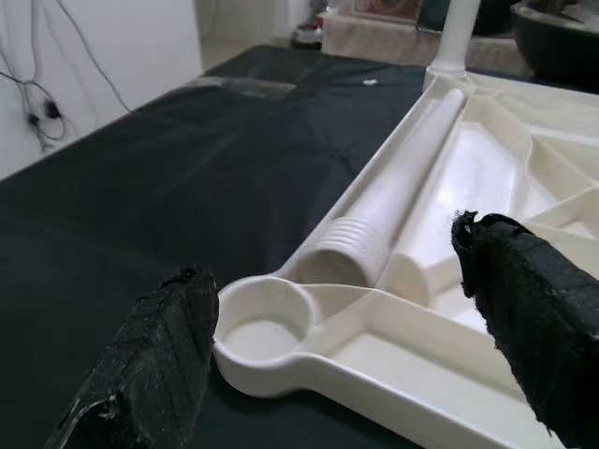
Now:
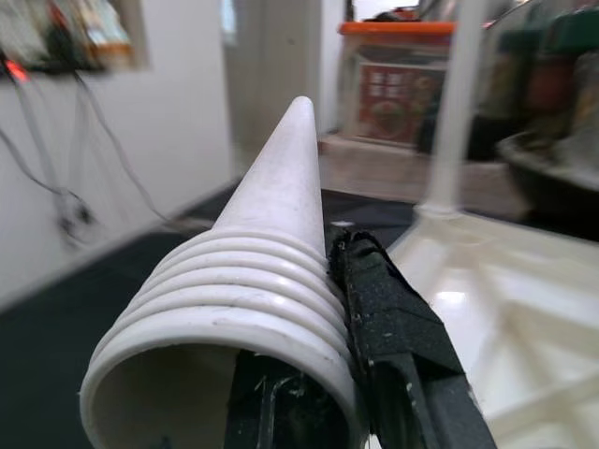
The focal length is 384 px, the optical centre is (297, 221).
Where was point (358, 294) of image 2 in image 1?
on the gripper
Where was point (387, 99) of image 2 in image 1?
out of view
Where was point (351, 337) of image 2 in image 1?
on the gripper
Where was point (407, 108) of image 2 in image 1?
out of view
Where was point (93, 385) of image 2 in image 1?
on the gripper
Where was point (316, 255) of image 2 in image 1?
moved
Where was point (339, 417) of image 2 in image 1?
on the gripper
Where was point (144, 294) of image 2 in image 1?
on the gripper
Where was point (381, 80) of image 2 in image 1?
out of view
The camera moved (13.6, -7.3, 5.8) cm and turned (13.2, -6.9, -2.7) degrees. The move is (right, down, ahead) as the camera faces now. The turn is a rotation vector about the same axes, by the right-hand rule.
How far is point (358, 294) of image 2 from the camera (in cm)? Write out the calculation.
Same point in image 1: it moves with the camera, so can't triangulate
Depth by eye ~ 7.0 cm
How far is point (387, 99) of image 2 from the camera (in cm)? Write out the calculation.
Same point in image 1: out of view, so can't triangulate
Depth by eye ~ 90.9 cm
